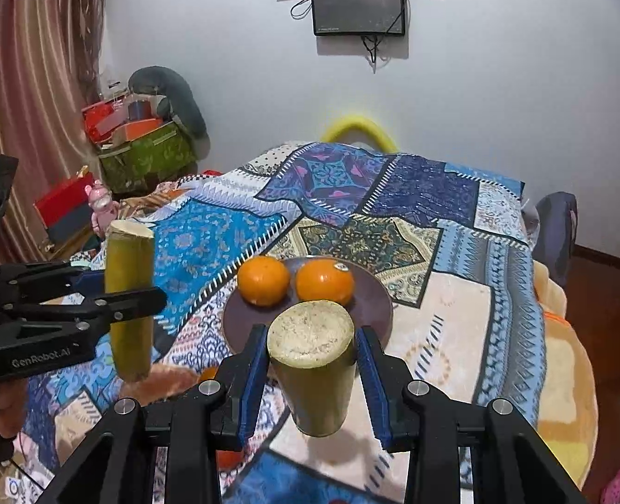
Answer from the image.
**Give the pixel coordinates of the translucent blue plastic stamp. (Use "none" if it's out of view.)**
none

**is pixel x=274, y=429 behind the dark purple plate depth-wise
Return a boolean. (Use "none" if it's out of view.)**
false

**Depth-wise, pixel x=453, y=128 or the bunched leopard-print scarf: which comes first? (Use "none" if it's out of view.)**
none

